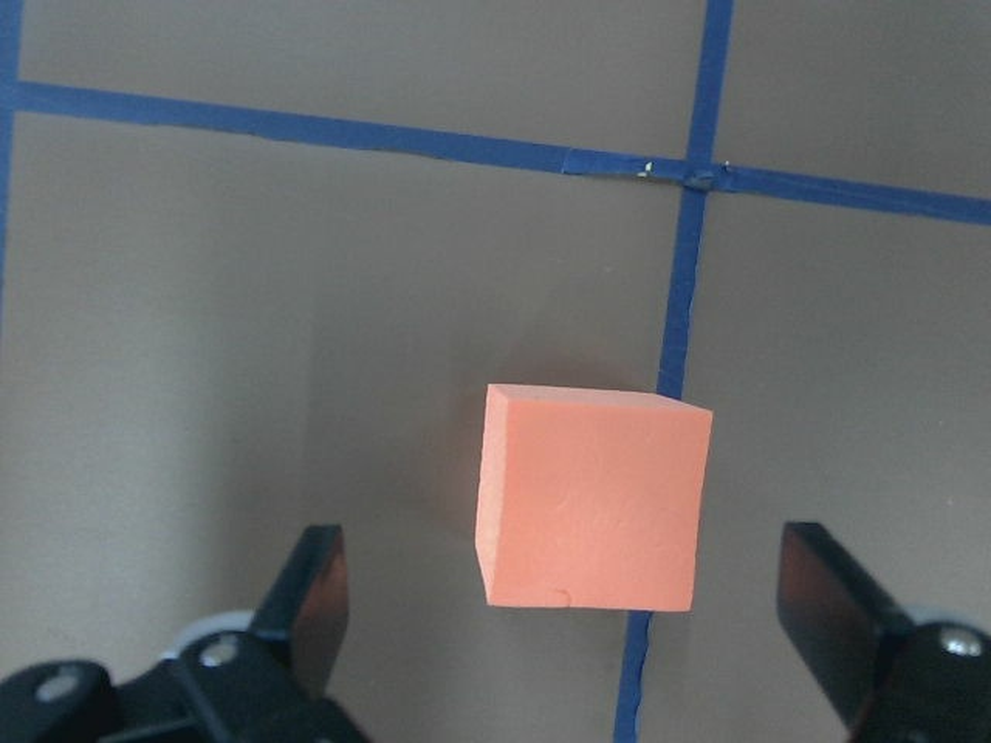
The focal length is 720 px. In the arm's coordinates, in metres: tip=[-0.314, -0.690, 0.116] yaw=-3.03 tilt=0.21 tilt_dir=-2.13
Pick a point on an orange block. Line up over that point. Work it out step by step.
Orange block: at (590, 488)
Where the gripper would land: (529, 496)
Gap right in the image ≈ 0.017 m
Gap up in the image ≈ 0.002 m
Image right, in the arm's axes = (cos(yaw), sin(yaw)) = (cos(-3.03), sin(-3.03)) = (-0.994, -0.111)
Image up, in the arm's axes = (-sin(yaw), cos(yaw)) = (0.111, -0.994)
Move = gap right * image right + gap up * image up = 0.017 * (-0.994, -0.111) + 0.002 * (0.111, -0.994) = (-0.017, -0.004) m
Target = tip + move = (-0.314, -0.690) + (-0.017, -0.004) = (-0.331, -0.694) m
Distance to move = sqrt((-0.017)^2 + (-0.004)^2) = 0.017 m
Lined up already (within 0.02 m)? 0.017 < 0.02, so yes
